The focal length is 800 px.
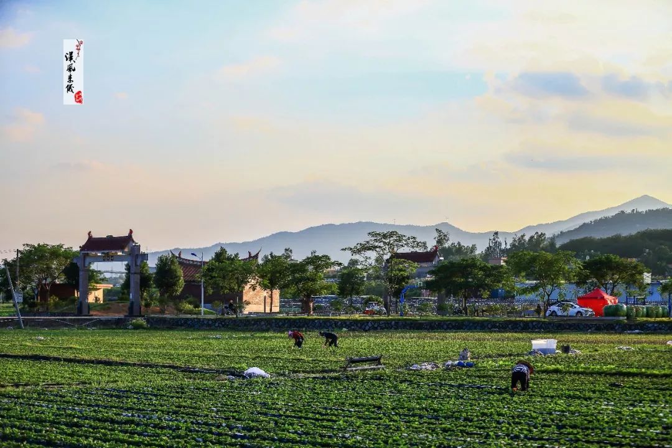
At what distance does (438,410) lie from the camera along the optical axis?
56.2 ft

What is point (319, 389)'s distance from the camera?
20703 millimetres

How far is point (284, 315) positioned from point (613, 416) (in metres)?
50.2

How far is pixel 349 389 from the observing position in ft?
68.2

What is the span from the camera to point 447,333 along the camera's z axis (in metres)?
48.3

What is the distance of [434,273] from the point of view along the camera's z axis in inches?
2795

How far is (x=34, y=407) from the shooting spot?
18125mm

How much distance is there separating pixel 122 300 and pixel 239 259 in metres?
13.1

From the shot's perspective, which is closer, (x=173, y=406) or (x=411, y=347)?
(x=173, y=406)

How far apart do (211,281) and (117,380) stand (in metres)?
49.8

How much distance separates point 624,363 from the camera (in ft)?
84.8

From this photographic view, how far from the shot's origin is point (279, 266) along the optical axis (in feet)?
237

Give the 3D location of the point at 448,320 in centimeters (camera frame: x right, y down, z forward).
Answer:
(754, 650, 5400)

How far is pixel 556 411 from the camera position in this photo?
16.7 metres

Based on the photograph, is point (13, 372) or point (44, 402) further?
point (13, 372)

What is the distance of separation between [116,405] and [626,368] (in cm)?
1469

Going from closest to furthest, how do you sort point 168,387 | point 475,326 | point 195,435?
point 195,435 → point 168,387 → point 475,326

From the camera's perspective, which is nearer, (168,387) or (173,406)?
(173,406)

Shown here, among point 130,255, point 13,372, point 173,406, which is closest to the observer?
point 173,406

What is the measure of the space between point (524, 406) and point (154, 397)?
877cm

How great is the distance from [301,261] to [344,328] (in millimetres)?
17998

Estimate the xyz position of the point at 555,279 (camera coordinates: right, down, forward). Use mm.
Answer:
(16791, 4215, 61562)

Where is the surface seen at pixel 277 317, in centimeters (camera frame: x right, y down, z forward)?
(-438, 700, 6050)
